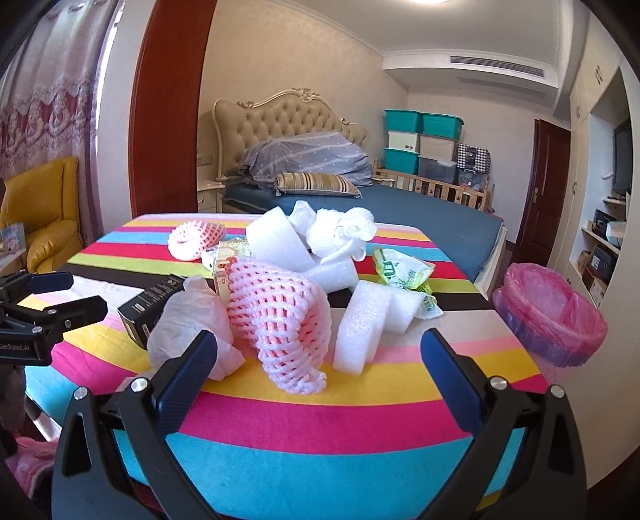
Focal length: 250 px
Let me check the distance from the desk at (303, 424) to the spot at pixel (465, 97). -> approx 4.659 m
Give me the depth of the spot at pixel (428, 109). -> I'd estimate 3.456 m.
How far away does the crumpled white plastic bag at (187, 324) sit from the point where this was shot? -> About 0.159 m from the camera.
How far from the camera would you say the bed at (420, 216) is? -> About 1.345 m.
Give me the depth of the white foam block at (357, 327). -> About 0.201 m from the camera.
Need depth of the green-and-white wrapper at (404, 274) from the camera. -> It's roughly 0.278 m from the lens.
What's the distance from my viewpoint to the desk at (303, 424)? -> Depth: 0.152 m.
